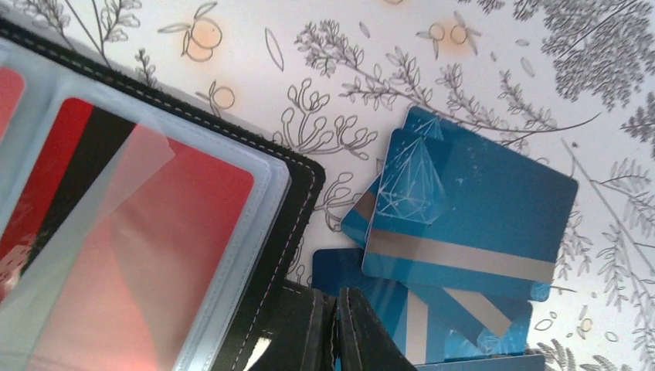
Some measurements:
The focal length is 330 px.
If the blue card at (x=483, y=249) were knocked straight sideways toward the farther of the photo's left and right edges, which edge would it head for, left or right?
left

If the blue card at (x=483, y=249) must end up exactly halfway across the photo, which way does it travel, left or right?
left

